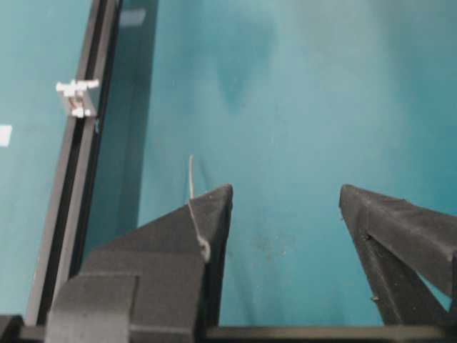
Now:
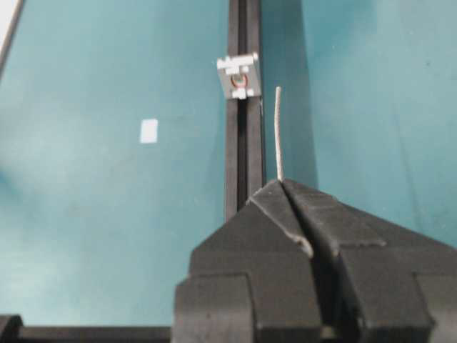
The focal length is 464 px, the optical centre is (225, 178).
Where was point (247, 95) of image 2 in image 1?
[84, 114]
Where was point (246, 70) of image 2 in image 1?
[81, 94]
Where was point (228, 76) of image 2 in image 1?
[66, 97]
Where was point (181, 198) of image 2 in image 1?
[21, 195]
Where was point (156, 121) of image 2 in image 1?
[10, 127]
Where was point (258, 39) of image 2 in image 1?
[104, 69]
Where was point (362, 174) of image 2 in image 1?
[175, 187]
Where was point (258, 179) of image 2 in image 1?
[80, 184]
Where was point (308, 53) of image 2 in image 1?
[152, 85]
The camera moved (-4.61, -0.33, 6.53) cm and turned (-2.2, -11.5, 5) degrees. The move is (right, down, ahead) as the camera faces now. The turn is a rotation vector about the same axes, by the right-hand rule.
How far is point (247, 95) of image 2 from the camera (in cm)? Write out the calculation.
Same point in image 1: (84, 114)
Lens distortion: small
Without the rotation = (84, 114) rotated by (2.2, 11.5, -5) degrees = (175, 107)
Parallax in x = 175 − 247 = -72 px
Pixels from centre = 175 − 225 = -50 px
Depth = (focal length × move right − pixels from centre × move ahead) / parallax = (464 × (-4.61) − (-50) × 6.53) / (-72) = (-2139.04 − (-326.5)) / (-72) = -1812.54 / (-72) = 25.2 cm
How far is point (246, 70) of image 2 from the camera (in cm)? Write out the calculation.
Same point in image 1: (81, 94)
Lens distortion: small
Without the rotation = (81, 94) rotated by (2.2, 11.5, -5) degrees = (170, 88)
Parallax in x = 170 − 246 = -76 px
Pixels from centre = 170 − 225 = -55 px
Depth = (focal length × move right − pixels from centre × move ahead) / parallax = (464 × (-4.61) − (-55) × 6.53) / (-76) = (-2139.04 − (-359.15)) / (-76) = -1779.89 / (-76) = 23.4 cm
